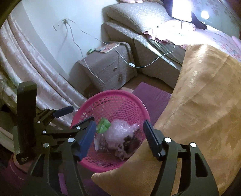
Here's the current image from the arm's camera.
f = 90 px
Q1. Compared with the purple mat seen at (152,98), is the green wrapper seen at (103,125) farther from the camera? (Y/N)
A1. N

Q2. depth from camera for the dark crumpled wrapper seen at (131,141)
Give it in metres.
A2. It's roughly 0.230 metres from the lens.

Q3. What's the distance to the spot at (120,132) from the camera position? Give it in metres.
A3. 0.250 metres, roughly.

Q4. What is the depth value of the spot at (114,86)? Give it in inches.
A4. Roughly 36.9 inches from the viewpoint.

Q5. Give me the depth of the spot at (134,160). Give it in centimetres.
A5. 9.4 centimetres from the camera.

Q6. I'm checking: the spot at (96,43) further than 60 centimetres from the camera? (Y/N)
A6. Y

